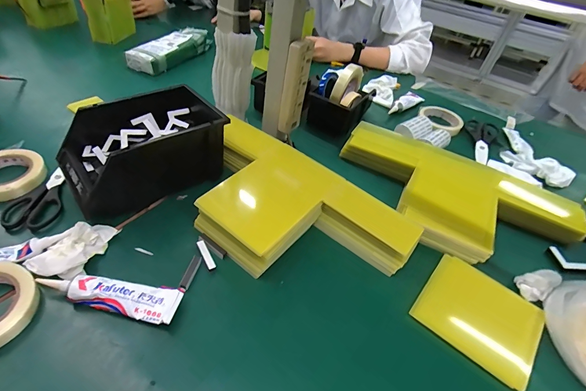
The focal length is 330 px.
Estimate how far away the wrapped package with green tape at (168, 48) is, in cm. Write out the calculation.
Opposite edges: (127, 66), (207, 34)
Real size ~ 26.2 cm
Apparent size = sqrt((207 - 127)**2 + (66 - 34)**2) = 86 px
Distance from the camera = focal length * real size / apparent size = 330 * 26.2 / 86 = 100.5 cm
